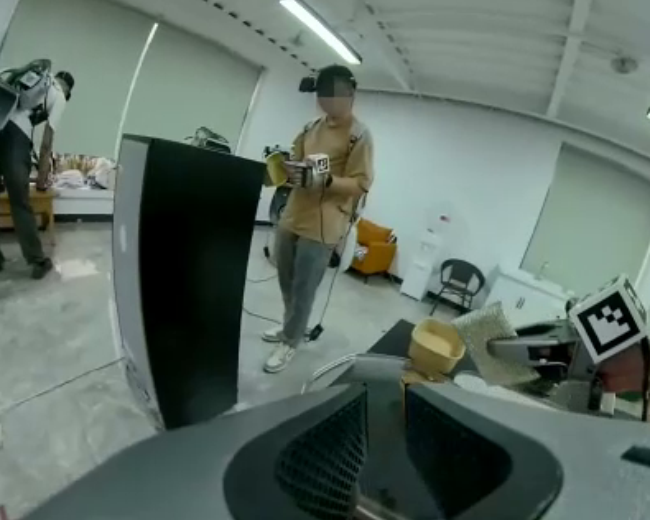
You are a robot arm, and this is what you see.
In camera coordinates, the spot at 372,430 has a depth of 29.7 centimetres.
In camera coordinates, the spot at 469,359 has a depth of 51.5 centimetres.
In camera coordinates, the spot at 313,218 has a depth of 127.6 centimetres.
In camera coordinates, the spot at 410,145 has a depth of 326.3 centimetres.
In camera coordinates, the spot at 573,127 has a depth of 179.3 centimetres.
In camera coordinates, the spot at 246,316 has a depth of 185.8 centimetres.
